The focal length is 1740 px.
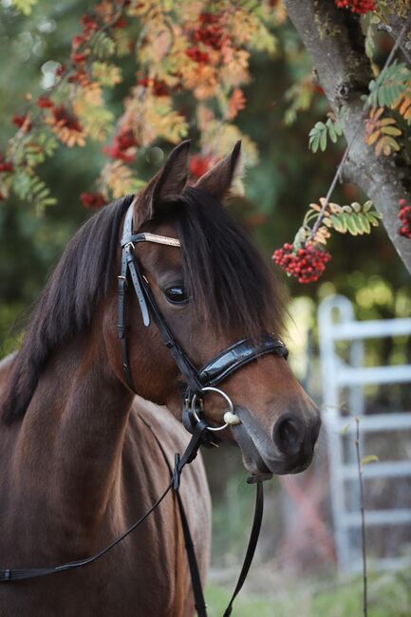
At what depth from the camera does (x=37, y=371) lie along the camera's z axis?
17.7 feet

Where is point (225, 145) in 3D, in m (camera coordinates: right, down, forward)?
(0.10, -0.79, 8.47)

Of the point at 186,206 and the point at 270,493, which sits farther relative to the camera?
the point at 270,493

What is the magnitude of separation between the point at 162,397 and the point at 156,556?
901 mm

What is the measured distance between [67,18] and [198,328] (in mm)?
8713

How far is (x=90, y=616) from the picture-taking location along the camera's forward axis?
5266mm

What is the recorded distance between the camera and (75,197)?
17.7m

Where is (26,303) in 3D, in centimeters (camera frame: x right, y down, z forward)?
(-219, -6, 2125)

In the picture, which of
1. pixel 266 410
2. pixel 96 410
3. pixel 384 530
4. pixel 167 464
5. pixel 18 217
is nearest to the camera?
pixel 266 410

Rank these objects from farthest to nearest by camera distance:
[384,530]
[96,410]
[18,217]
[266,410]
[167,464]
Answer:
1. [18,217]
2. [384,530]
3. [167,464]
4. [96,410]
5. [266,410]

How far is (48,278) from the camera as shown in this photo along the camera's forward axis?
18.5ft

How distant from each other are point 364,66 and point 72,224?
1198 cm

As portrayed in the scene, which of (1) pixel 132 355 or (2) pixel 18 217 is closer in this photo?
(1) pixel 132 355

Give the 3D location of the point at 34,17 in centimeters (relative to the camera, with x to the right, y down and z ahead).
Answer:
(-112, -190, 1135)

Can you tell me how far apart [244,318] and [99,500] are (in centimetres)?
100

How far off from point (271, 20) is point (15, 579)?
600 cm

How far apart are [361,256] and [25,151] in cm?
1162

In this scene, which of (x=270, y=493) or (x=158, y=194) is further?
(x=270, y=493)

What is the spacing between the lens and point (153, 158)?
52.2 feet

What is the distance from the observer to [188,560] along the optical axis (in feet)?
19.8

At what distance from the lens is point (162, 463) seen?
6297 millimetres

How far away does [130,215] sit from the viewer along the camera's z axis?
5074 mm

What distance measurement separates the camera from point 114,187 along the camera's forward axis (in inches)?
305
